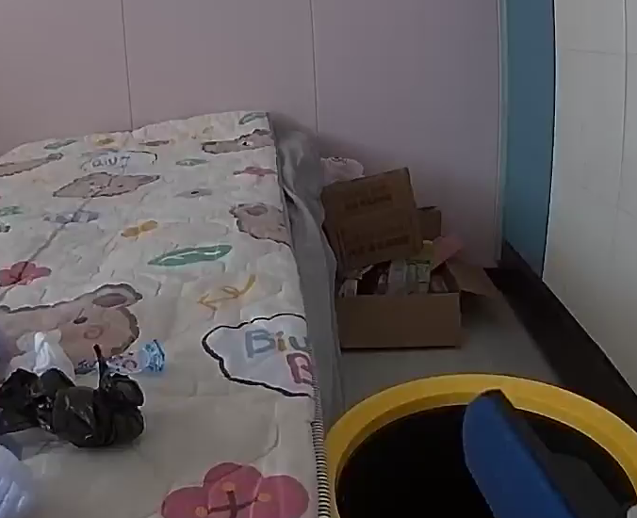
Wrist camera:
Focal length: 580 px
[request] Distance of the point at (45, 142) from the lens, in feet?
[reply] 5.7 feet.
[request] Let me check the distance from the point at (371, 63) to the point at (149, 164). [feet]
[reply] 2.6 feet.
[request] Which one's further back, the point at (146, 17) or the point at (629, 130)?
[reply] The point at (146, 17).
[request] Please identify which of the point at (317, 160) and the point at (223, 161) is nearest the camera.
[reply] The point at (223, 161).
[request] In this image, which is closer: the point at (371, 63) or the point at (149, 164)?
[reply] The point at (149, 164).
[request] Could you tell me how far apart the point at (629, 130) and the point at (146, 17) really are, in feet?
[reply] 4.7 feet.
